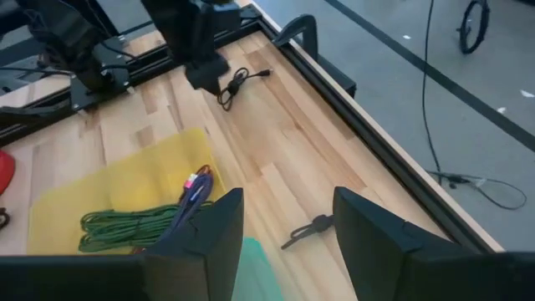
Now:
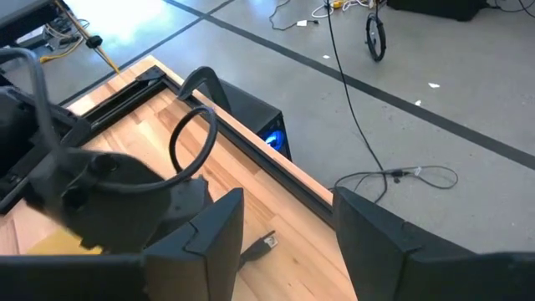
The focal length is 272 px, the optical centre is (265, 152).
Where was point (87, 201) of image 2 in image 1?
moved
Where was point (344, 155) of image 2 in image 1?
[402, 146]
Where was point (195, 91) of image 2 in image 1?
[291, 39]
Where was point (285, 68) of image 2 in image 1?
[358, 41]
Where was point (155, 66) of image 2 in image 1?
[250, 4]
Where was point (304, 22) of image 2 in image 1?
out of view
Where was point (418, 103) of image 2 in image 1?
[501, 110]
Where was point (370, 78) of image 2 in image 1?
[452, 71]
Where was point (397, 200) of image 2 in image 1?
hidden
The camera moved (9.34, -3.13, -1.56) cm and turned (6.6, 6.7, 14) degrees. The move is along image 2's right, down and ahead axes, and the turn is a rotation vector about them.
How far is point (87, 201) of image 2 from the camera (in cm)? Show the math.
In image 1: it moved, so can't triangulate
Depth ≈ 16.0 cm
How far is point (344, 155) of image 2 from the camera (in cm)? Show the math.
In image 1: (402, 146)
Lens distortion: small
With the camera's turn undone = (402, 146) rotated by (-6.6, -6.7, -14) degrees = (363, 149)
Parallax in x = 363 - 344 = 19 px
Pixels from centre = 363 - 265 = 98 px
Depth = (focal length × move right - pixels from centre × move ahead) / parallax = (272 × 9.34 - 98 × (-1.56)) / 19 = (2540.48 - (-152.88)) / 19 = 2693.36 / 19 = 141.8 cm
